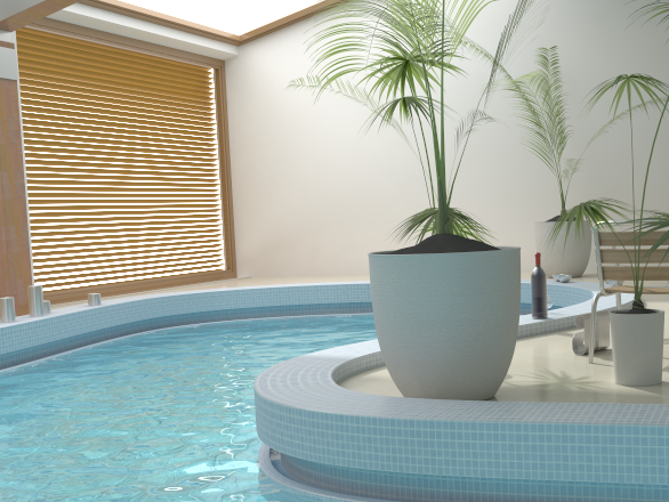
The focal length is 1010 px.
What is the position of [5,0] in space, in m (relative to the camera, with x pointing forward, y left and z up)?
(9.48, 2.93, 2.23)

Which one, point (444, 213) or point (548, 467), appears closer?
point (548, 467)

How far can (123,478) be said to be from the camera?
14.2ft

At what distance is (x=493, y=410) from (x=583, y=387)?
0.96 meters

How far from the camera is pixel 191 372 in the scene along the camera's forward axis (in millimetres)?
7300

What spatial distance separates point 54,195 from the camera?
1143 cm

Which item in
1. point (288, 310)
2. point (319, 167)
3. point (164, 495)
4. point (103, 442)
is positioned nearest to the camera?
point (164, 495)

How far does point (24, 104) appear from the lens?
1113cm

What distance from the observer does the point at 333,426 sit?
379 cm

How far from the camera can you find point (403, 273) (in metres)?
4.11

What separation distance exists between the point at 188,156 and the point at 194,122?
1.73 feet

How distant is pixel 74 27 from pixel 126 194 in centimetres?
208

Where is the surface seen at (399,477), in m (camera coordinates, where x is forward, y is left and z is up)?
(3.75, -0.24, -0.85)

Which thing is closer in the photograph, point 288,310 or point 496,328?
point 496,328

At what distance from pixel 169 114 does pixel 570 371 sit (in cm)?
950

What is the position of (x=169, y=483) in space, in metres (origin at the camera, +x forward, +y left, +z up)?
(4.21, 0.68, -0.96)

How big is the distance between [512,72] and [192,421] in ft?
27.3

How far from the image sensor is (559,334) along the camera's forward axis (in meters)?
6.33

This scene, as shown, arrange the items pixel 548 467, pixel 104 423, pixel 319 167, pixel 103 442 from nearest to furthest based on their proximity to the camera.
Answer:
1. pixel 548 467
2. pixel 103 442
3. pixel 104 423
4. pixel 319 167

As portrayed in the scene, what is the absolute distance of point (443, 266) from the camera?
4.04 meters

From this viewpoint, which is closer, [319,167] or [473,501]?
[473,501]

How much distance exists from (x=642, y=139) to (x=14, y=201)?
7059 mm

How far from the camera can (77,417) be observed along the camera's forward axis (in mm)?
5820
